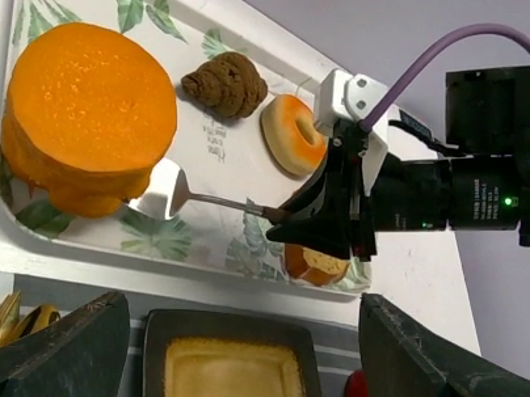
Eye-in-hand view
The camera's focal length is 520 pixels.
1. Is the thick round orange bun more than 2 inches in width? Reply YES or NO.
YES
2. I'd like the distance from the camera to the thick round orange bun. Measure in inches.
12.7 inches
